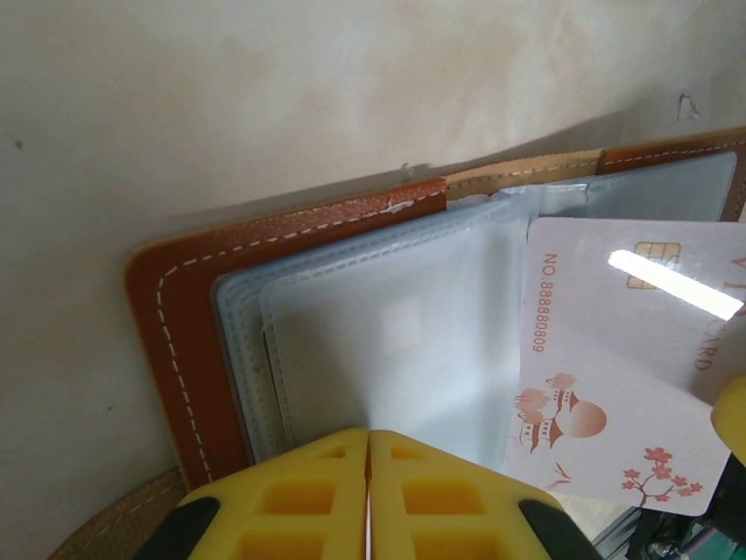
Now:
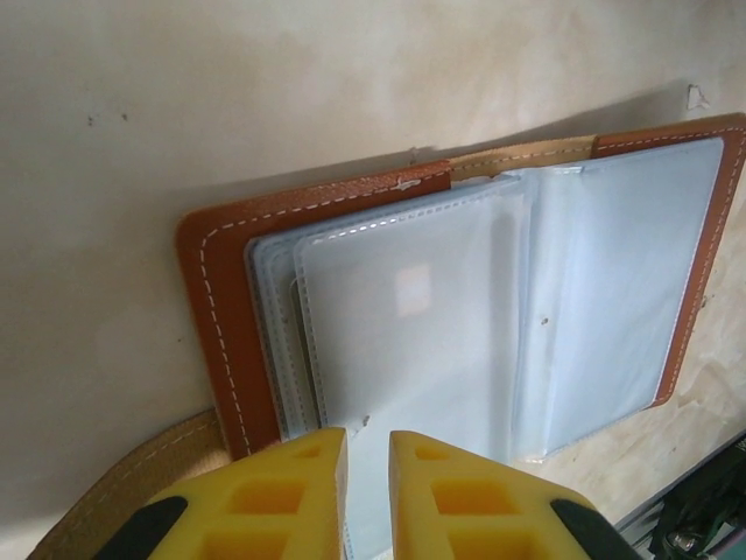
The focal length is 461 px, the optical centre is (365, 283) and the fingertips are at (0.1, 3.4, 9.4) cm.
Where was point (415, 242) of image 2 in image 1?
[402, 273]
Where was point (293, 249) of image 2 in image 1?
[265, 287]
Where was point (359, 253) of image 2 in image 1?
[341, 288]
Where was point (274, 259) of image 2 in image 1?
[242, 301]
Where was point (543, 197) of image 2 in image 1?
[541, 220]
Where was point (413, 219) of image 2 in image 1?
[400, 248]
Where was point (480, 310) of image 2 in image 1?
[474, 344]
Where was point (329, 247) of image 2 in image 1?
[307, 285]
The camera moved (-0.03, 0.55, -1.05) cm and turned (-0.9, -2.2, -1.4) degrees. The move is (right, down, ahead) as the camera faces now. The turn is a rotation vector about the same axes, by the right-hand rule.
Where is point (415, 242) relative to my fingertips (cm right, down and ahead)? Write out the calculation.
In image 1: (402, 273)
Lens distortion: small
With the camera's turn undone = (402, 273) rotated by (0.9, 2.2, 1.4) degrees = (420, 267)
Parallax in y = 267 - 242 = 25 px
Pixels from centre = 267 - 283 = -16 px
Depth = (focal length × move down - pixels from centre × move ahead) / parallax = (461 × 0.55 - (-16) × (-1.05)) / 25 = (253.55 - 16.8) / 25 = 236.75 / 25 = 9.5 cm
Right of the camera = (x - centre x) × depth / focal length = (415 - 365) × 9.5 / 461 = 1.0 cm
Down from the camera = (y - centre y) × depth / focal length = (242 - 283) × 9.5 / 461 = -0.8 cm
Offset = (right, down, depth) - fingertips = (1.0, -0.8, 9.5) - (0.1, 3.4, 9.4) = (0.9, -4.2, 0.1) cm
Between the fingers? no
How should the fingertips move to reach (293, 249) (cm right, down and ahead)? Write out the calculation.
In image 1: (265, 287)
Lens distortion: small
With the camera's turn undone = (265, 287) rotated by (0.9, 2.2, 1.4) degrees = (283, 278)
Parallax in y = 278 - 249 = 29 px
Pixels from centre = 278 - 283 = -5 px
Depth = (focal length × move down - pixels from centre × move ahead) / parallax = (461 × 0.55 - (-5) × (-1.05)) / 29 = (253.55 - 5.25) / 29 = 248.3 / 29 = 8.6 cm
Right of the camera = (x - centre x) × depth / focal length = (293 - 365) × 8.6 / 461 = -1.3 cm
Down from the camera = (y - centre y) × depth / focal length = (249 - 283) × 8.6 / 461 = -0.6 cm
Offset = (right, down, depth) - fingertips = (-1.3, -0.6, 8.6) - (0.1, 3.4, 9.4) = (-1.4, -4.0, -0.8) cm
Between the fingers? no
